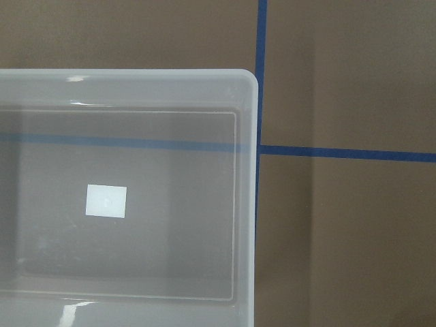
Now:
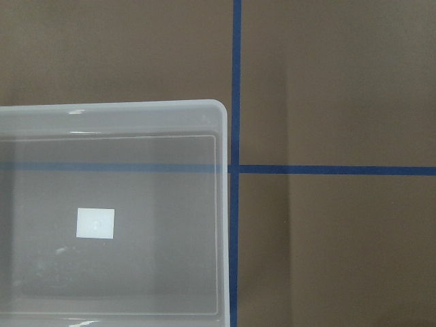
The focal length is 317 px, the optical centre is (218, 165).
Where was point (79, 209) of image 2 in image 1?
[89, 186]
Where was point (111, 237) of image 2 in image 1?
[122, 216]
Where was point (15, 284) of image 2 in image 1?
[19, 262]
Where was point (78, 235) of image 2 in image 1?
[87, 213]
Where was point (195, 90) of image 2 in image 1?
[217, 64]
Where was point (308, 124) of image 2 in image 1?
[336, 104]
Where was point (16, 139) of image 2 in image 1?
[22, 109]
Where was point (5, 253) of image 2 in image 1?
[9, 229]
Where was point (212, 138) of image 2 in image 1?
[232, 115]
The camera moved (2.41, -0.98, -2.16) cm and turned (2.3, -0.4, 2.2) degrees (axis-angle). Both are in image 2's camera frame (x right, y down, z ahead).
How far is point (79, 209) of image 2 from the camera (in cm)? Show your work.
Same point in image 1: (89, 186)
Lens distortion: small
With the camera's turn undone = (89, 186) rotated by (-2.3, 0.4, -2.2) degrees = (92, 204)
Parallax in x = 92 - 79 = 13 px
Pixels from centre = 92 - 218 = -126 px
Depth = (focal length * move right - pixels from centre * move ahead) / parallax = (317 * 2.41 - (-126) * (-2.16)) / 13 = (763.97 - 272.16) / 13 = 491.81 / 13 = 37.8 cm
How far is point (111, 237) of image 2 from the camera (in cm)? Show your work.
Same point in image 1: (122, 216)
Lens distortion: small
With the camera's turn undone = (122, 216) rotated by (-2.3, 0.4, -2.2) degrees = (126, 233)
Parallax in x = 126 - 111 = 15 px
Pixels from centre = 126 - 218 = -92 px
Depth = (focal length * move right - pixels from centre * move ahead) / parallax = (317 * 2.41 - (-92) * (-2.16)) / 15 = (763.97 - 198.72) / 15 = 565.25 / 15 = 37.7 cm
